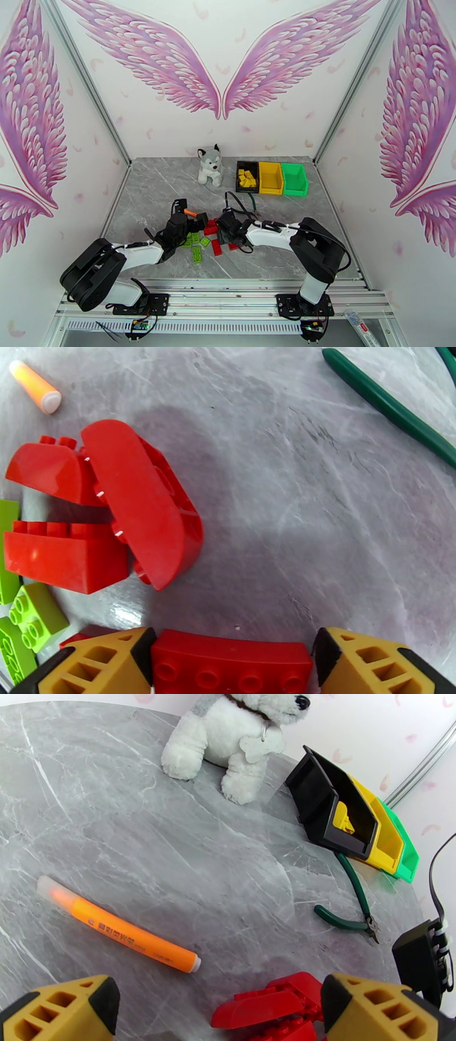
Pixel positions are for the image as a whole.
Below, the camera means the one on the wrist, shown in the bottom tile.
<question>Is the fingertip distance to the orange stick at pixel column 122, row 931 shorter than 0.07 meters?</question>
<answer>no</answer>
